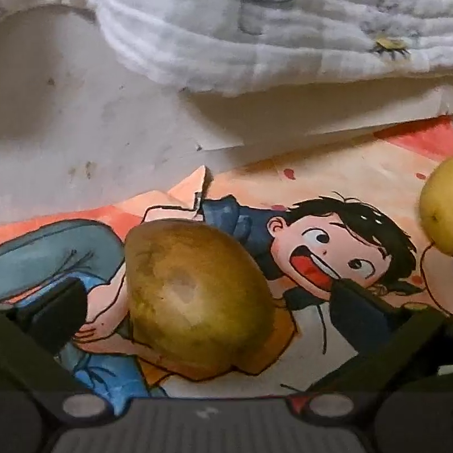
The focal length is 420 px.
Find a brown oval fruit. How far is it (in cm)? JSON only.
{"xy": [198, 298], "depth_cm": 13.5}
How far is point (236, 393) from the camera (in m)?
0.147
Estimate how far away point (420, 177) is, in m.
0.258
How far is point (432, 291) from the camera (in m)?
0.182
